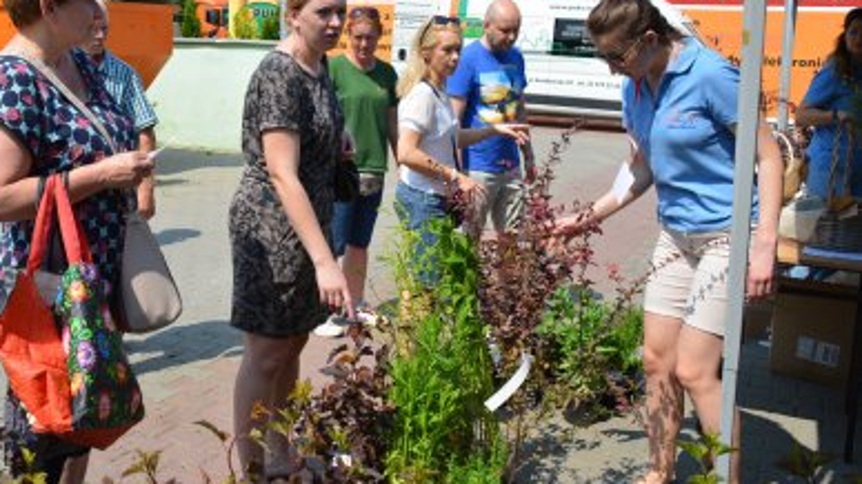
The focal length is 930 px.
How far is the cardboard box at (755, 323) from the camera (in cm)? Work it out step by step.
Edges: (759, 299), (754, 343)
Physical size ≈ 25.1 cm
Size in the image = √((759 − 754)² + (343 − 299)²) = 44 px
Depth = focal length × physical size / size in the image = 930 × 25.1 / 44 = 530.5 cm
